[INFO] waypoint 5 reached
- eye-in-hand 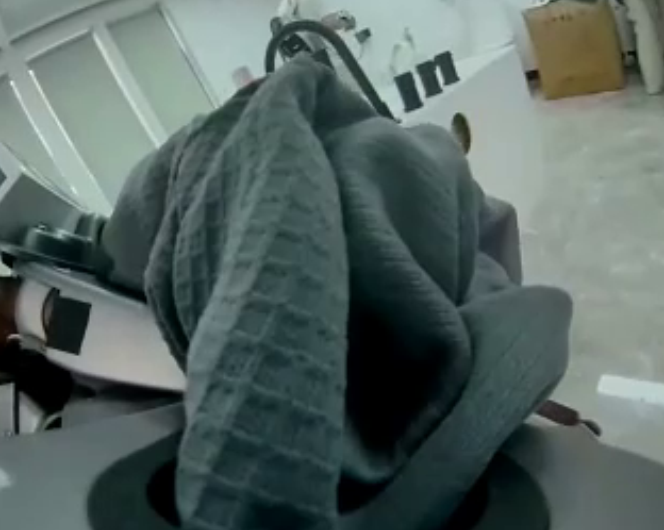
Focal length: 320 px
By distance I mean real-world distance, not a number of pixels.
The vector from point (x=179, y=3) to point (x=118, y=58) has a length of 0.98 m.
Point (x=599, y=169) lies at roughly 1.01 m from the camera.
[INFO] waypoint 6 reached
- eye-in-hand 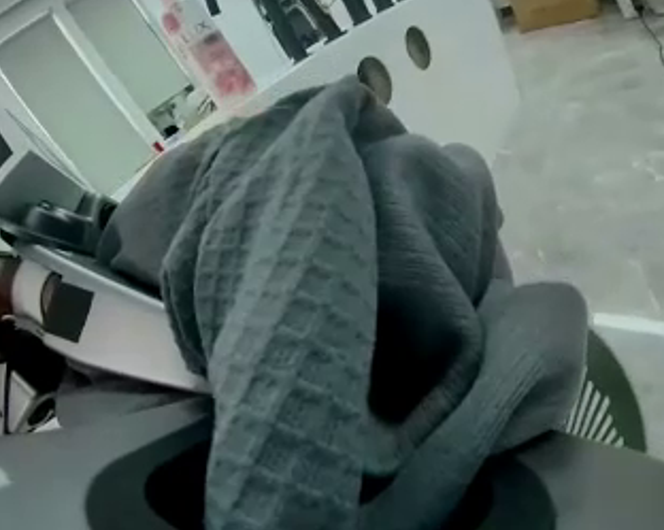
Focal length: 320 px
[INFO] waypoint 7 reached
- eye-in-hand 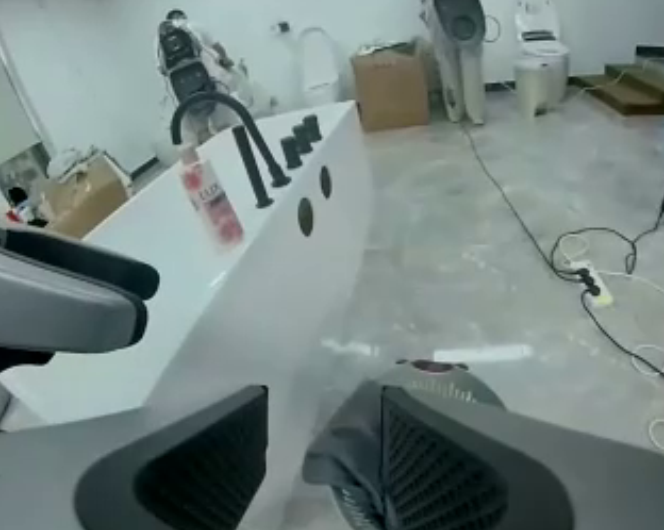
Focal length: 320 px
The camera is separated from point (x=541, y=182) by 1.37 m.
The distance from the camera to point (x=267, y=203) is 0.70 m.
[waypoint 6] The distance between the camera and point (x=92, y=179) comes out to 2.71 m.
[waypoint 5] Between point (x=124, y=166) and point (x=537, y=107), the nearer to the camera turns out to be point (x=537, y=107).
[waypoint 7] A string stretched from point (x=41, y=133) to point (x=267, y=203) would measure 3.41 m.
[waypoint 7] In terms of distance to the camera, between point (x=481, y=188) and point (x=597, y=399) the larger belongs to point (x=481, y=188).
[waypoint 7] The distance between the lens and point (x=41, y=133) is 2.38 m.
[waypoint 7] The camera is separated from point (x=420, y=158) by 1.88 m.
